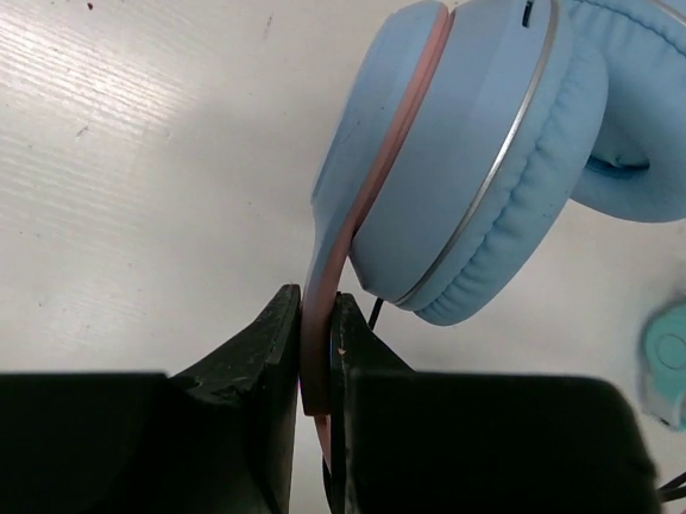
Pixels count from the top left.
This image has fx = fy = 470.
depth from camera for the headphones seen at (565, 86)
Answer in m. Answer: 0.094 m
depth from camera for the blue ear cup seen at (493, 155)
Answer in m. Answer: 0.093 m
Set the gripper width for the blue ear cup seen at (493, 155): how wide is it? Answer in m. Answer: 0.036 m
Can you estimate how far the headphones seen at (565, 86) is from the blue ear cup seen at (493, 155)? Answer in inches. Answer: 0.8 in
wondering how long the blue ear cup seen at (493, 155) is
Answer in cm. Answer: 7.8 cm
